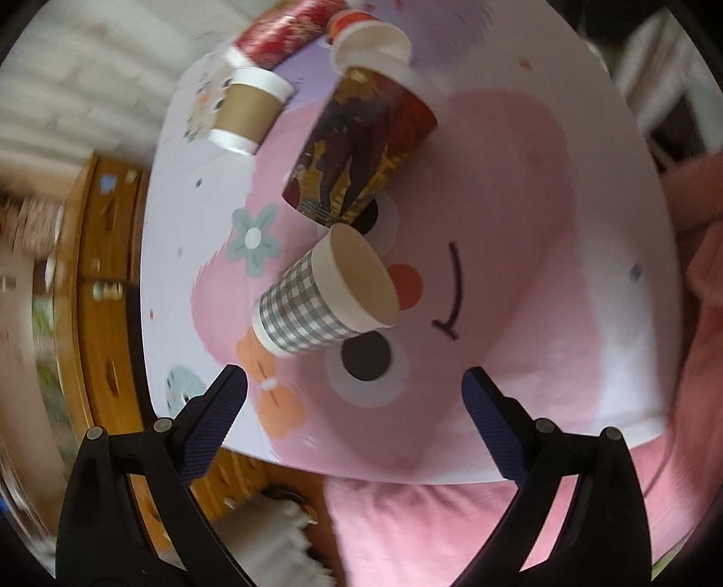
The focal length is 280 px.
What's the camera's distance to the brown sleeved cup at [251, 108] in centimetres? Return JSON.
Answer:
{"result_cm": 26.8}
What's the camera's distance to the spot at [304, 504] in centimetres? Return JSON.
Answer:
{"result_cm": 94.1}
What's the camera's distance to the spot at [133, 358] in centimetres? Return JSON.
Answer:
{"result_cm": 57.4}
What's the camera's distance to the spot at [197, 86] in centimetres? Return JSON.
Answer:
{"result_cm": 41.7}
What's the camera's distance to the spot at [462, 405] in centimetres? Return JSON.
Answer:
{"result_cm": 23.7}
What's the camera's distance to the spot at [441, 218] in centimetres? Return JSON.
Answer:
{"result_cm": 25.1}
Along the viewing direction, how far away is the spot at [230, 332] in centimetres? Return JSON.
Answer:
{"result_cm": 33.3}
